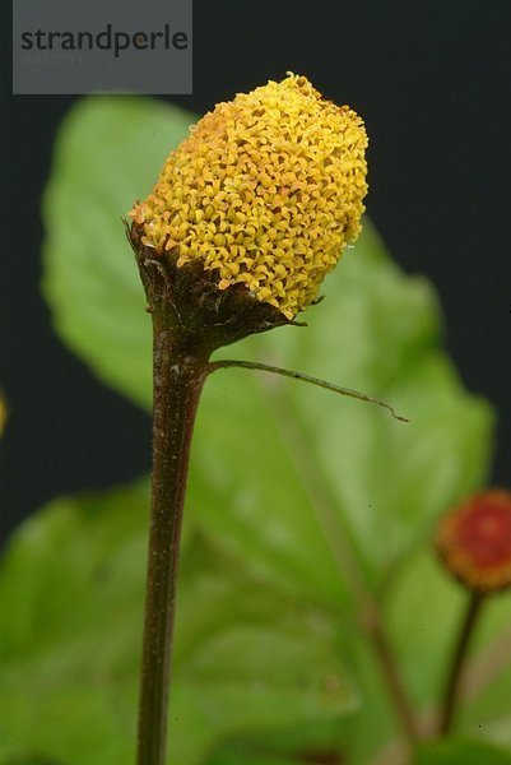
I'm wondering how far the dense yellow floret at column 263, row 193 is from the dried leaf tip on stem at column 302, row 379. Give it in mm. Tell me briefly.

Somewhere around 15 millimetres.

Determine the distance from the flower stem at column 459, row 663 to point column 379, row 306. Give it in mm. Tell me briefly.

72 millimetres

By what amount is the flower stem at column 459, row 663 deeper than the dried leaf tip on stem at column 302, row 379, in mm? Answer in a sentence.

It's 78 millimetres deeper.

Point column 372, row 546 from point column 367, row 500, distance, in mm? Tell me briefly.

8 millimetres

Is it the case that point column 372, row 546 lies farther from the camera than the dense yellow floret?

Yep.

